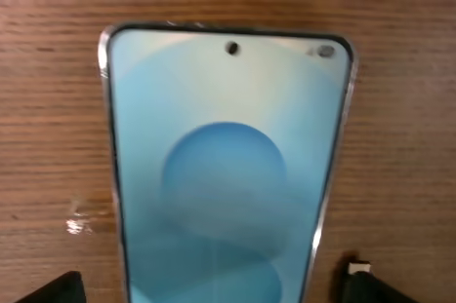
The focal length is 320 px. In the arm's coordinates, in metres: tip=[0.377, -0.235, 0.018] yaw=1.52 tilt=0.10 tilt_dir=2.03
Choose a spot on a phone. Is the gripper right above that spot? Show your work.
Phone: at (228, 96)
Spot straight below the gripper: (211, 248)
Error right in the image ≈ 0.005 m
Error up in the image ≈ 0.053 m
Image right, in the arm's axes = (cos(yaw), sin(yaw)) = (cos(1.52), sin(1.52)) = (0.051, 0.999)
Image up, in the arm's axes = (-sin(yaw), cos(yaw)) = (-0.999, 0.051)
Move = error right · image right + error up · image up = 0.005 · (0.051, 0.999) + 0.053 · (-0.999, 0.051) = (-0.053, 0.008) m
Goal = tip + move = (0.377, -0.235) + (-0.053, 0.008) = (0.324, -0.227) m
Distance to move = √((-0.053)² + 0.008²) = 0.054 m
Lined up (within 0.02 m)? 0.054 ≥ 0.02, so no
